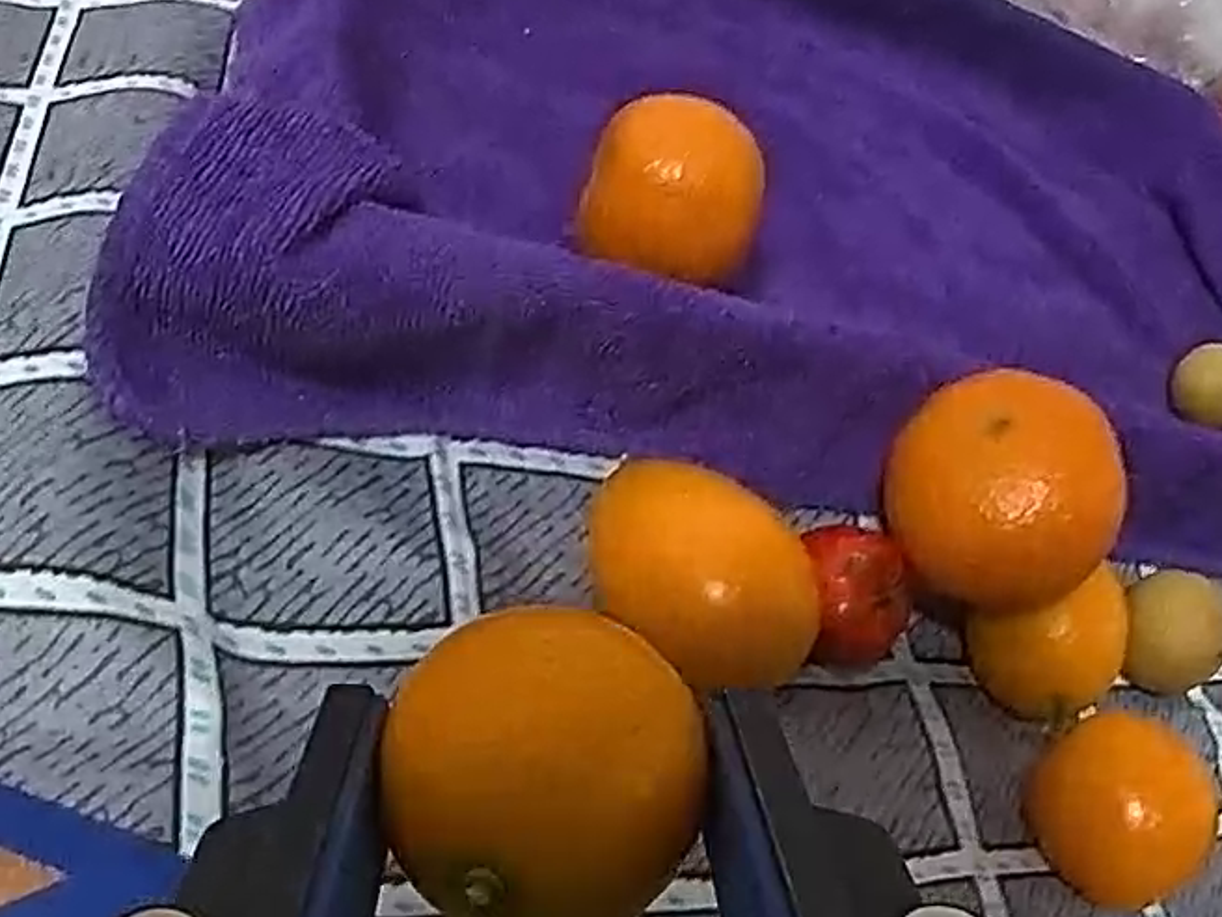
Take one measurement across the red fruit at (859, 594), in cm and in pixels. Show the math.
True size ≈ 2.3 cm
Opposite edges: (854, 525), (866, 667)
Size in the image = sqrt((866 - 854)^2 + (667 - 525)^2) = 143 px
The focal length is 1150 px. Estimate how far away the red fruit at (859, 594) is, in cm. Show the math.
Distance = focal length * true size / size in the image = 1150 * 2.3 / 143 = 18.5 cm
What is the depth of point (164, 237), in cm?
15.2
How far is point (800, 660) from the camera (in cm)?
16.8
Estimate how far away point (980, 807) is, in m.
0.178
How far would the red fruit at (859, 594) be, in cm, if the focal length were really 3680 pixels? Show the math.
Distance = focal length * true size / size in the image = 3680 * 2.3 / 143 = 59.2 cm
